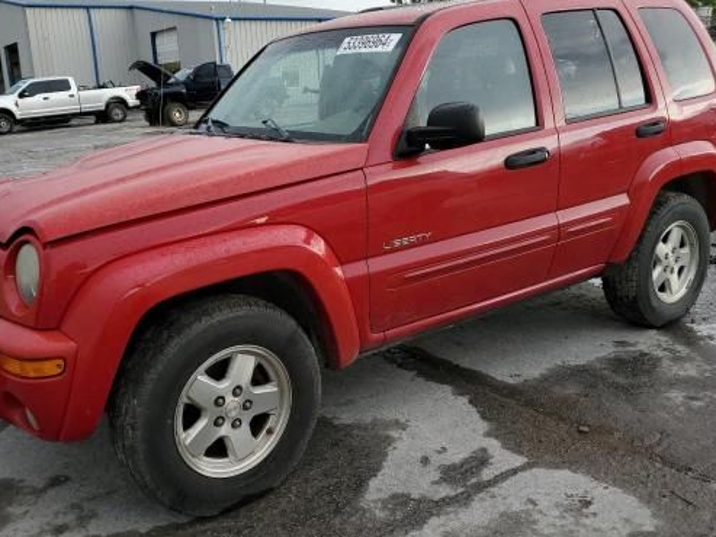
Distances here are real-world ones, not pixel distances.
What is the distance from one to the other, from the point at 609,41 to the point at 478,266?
4.90 feet

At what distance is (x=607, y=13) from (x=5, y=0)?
136 feet

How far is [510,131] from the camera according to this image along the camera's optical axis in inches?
135

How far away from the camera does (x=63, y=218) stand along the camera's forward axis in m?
2.45

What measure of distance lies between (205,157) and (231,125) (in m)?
0.72

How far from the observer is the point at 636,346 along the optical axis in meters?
4.24

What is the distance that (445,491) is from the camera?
2.88 metres

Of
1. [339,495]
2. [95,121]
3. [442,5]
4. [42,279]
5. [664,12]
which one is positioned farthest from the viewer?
[95,121]

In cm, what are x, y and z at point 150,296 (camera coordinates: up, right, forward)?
(-9, -67, 244)

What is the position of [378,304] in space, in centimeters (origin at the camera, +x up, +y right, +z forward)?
(-14, 8, 309)

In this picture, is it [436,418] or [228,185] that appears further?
[436,418]

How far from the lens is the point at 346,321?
2940 mm

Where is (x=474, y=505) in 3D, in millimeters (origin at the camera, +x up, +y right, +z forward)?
(-854, 417, 2779)

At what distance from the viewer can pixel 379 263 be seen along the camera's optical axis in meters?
3.04

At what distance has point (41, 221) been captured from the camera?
2.45m

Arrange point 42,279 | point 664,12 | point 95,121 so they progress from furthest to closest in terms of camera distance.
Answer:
point 95,121, point 664,12, point 42,279

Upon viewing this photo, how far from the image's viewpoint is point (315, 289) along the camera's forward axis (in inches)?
111

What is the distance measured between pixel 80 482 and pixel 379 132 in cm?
185

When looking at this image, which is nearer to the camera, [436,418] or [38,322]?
[38,322]

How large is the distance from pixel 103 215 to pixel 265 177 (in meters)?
0.59

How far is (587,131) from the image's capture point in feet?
12.0

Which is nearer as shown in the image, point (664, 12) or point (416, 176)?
point (416, 176)

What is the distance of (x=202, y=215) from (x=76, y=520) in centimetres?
123
